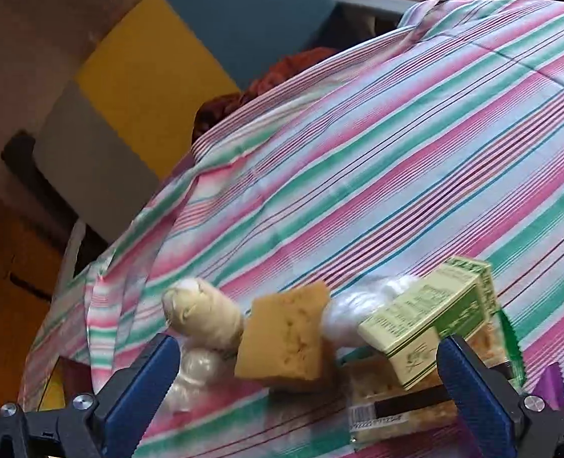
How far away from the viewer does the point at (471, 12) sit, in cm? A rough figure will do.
33 centimetres.
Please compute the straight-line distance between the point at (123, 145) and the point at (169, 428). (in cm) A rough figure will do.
87 centimetres.
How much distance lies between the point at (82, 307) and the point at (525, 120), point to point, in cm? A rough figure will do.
70 centimetres.
